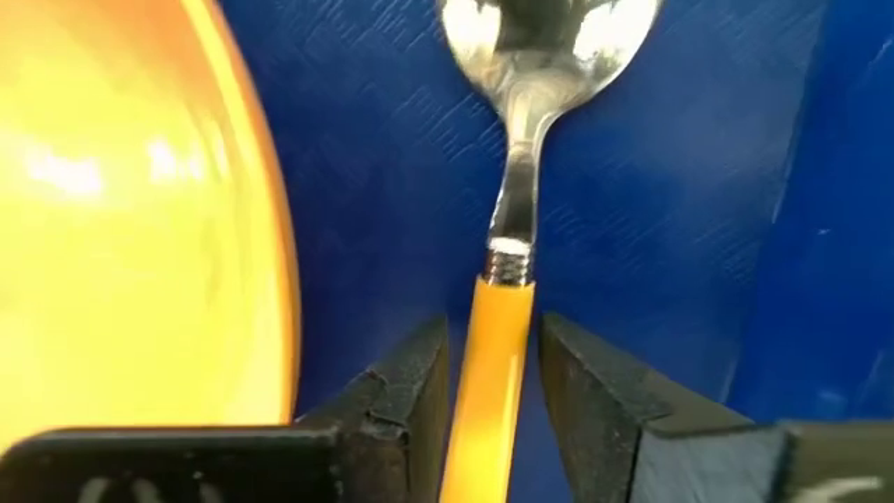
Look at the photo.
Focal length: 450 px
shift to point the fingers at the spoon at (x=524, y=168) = Right by 0.2 in / up by 1.5 in.
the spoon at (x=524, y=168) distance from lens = 3.9 in.
